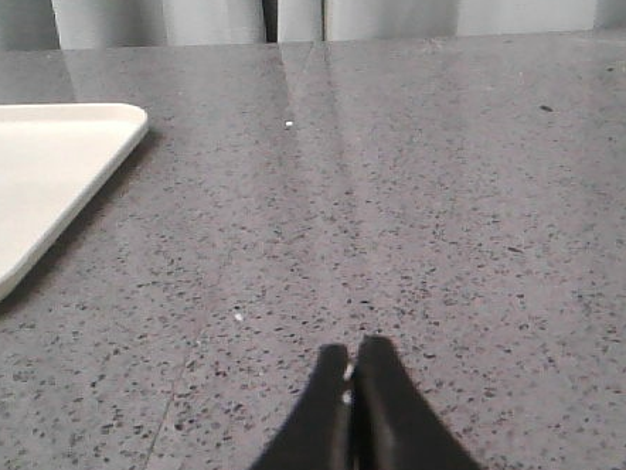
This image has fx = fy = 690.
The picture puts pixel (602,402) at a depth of 21.2 cm.
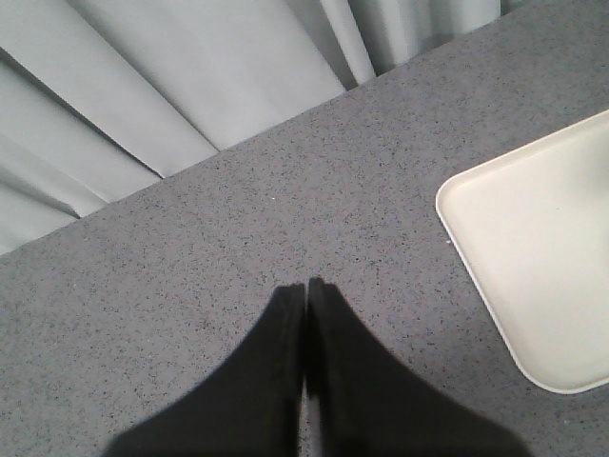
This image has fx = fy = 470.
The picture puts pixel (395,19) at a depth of 55.7 cm.
